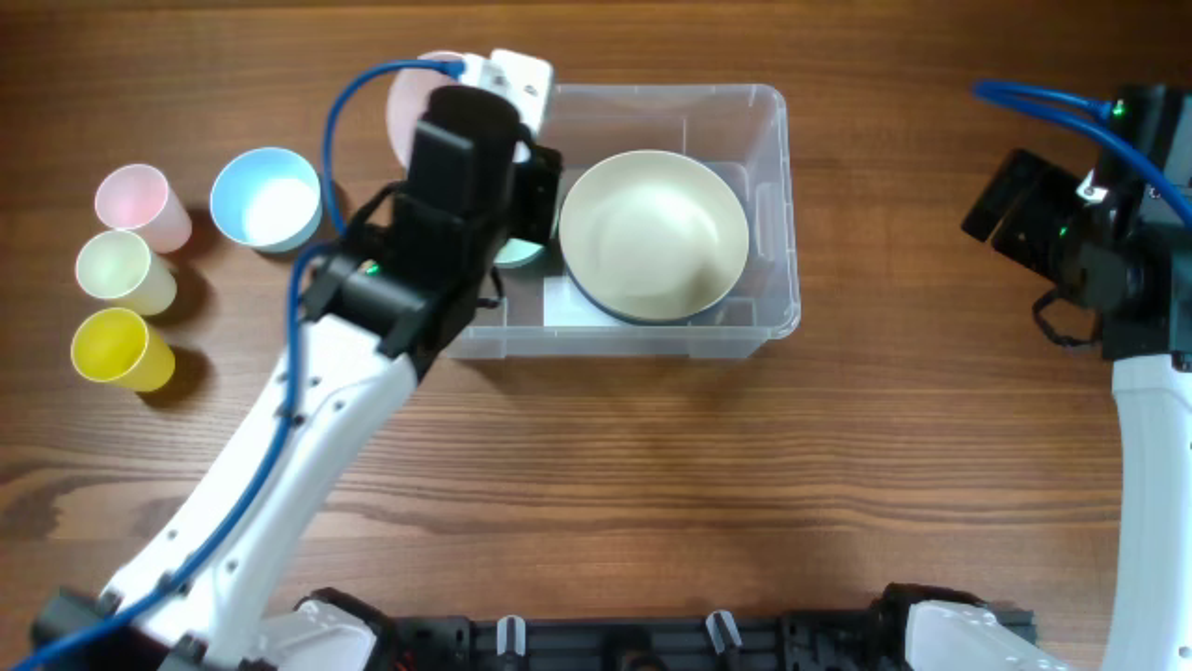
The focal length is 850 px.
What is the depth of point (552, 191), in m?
0.61
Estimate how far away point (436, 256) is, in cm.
51.2
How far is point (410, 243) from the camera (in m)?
0.51
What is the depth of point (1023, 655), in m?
0.55
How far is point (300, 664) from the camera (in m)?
0.56
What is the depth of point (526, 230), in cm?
63.6
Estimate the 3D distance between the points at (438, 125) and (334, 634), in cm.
38.4
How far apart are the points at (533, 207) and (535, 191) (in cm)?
1.4
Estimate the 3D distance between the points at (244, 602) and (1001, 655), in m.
0.46
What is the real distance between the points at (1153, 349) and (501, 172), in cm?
35.2
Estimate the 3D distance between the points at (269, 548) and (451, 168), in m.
0.22
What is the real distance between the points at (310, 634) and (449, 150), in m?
0.36
